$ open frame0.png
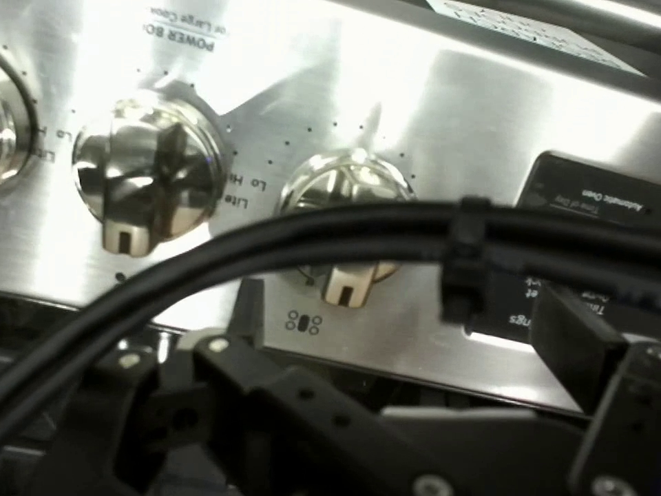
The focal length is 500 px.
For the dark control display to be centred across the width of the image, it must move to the left.
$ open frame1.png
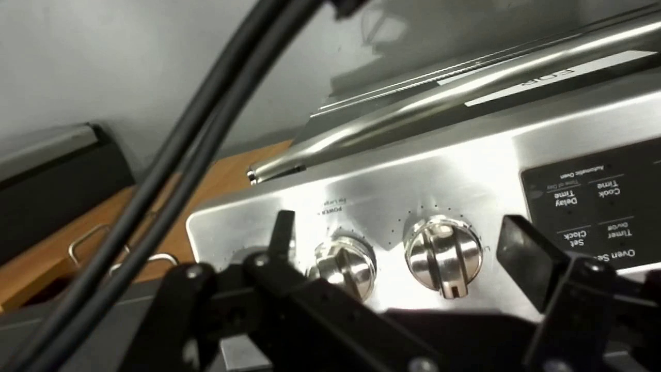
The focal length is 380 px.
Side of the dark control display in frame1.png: right.
